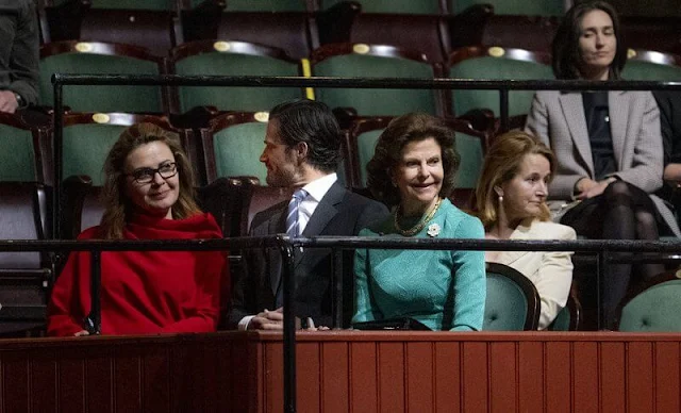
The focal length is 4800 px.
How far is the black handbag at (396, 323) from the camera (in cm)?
1527.4
